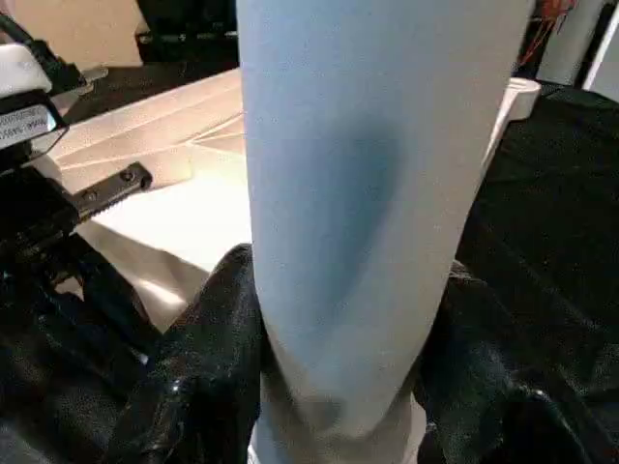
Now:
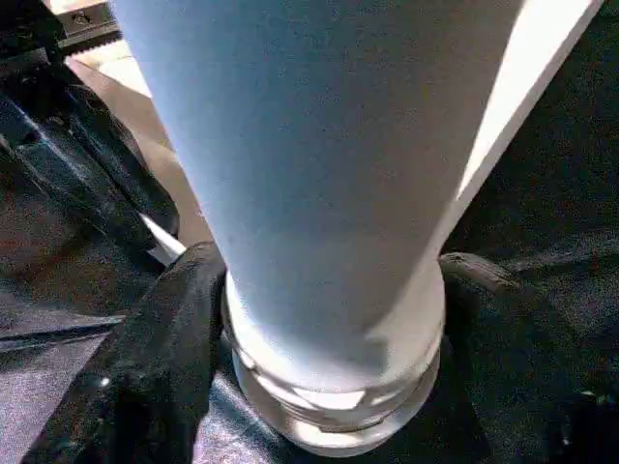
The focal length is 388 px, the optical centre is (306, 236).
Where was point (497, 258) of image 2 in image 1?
hidden
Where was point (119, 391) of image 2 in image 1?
on the gripper
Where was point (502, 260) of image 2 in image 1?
hidden
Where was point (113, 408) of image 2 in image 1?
on the gripper
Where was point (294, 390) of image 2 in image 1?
out of view
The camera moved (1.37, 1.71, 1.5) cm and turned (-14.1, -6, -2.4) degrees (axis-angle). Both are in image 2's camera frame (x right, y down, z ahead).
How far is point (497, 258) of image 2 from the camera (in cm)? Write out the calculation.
In image 1: hidden, so can't triangulate
Estimated depth ~ 15.3 cm
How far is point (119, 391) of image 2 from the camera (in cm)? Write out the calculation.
In image 1: it moves with the camera, so can't triangulate
Estimated depth ~ 5.9 cm
